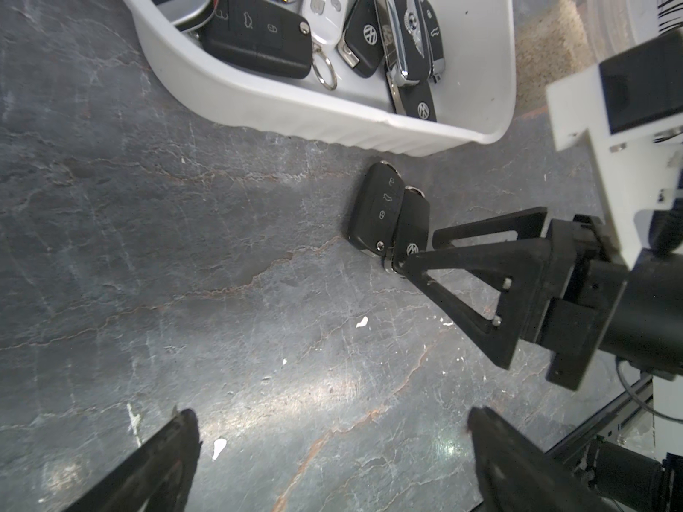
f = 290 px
Q1. Would shoving the white storage box seen at (238, 98) leftward bring it closer to the middle of the picture? Format: JSON
A1. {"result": "no"}

Q2. I want a half-size crop that excludes the part of the white storage box seen at (238, 98). Which half do I discard, left or right? Format: JSON
A2. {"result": "left"}

